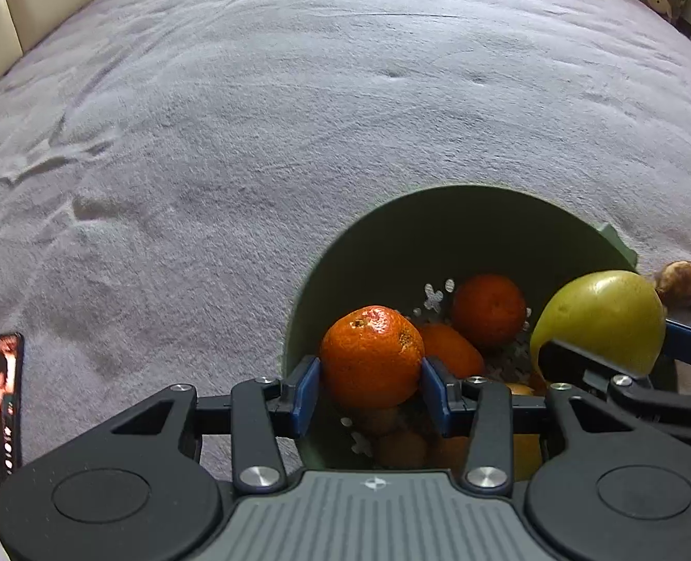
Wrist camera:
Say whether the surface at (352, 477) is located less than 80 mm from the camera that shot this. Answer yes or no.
yes
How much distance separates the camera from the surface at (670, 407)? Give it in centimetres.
7.9
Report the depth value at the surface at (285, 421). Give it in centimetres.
10.2
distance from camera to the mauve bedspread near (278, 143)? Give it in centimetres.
33.0
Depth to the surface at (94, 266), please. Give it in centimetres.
26.7
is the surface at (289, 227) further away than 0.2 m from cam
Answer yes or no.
yes
